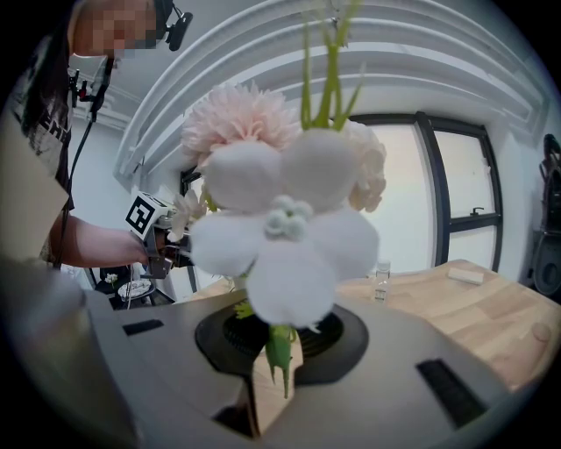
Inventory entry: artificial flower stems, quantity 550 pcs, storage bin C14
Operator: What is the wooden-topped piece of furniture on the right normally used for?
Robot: It is a table, normally used for putting things on or working at.
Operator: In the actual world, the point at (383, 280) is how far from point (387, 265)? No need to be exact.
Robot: 47 mm
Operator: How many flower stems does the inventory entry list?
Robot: 550 pcs
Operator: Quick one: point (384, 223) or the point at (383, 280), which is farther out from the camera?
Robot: point (384, 223)
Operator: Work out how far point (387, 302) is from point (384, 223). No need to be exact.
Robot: 662 mm
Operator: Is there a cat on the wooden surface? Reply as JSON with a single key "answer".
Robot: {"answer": "no"}
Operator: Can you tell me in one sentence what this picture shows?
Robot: A fisheye view from a gripper shows artificial-looking white and pink flowers held up close, with a person on the left, a wooden table on the right and dark-framed windows behind.
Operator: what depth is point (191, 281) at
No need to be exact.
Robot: 1528 mm
